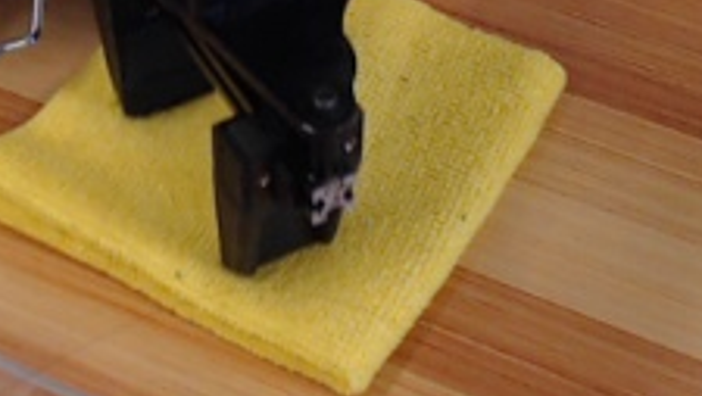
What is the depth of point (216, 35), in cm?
37.7
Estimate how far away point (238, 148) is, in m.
0.377
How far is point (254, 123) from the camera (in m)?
0.379
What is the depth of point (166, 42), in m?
0.441
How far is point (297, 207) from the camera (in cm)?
40.7
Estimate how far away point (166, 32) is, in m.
0.439
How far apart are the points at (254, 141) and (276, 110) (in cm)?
0.8
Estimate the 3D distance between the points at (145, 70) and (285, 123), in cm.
7.6
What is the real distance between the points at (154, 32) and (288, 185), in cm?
6.7
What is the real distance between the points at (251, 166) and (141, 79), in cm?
7.5
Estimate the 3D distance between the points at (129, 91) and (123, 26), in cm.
2.1
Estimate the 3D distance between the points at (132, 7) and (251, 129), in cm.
6.2
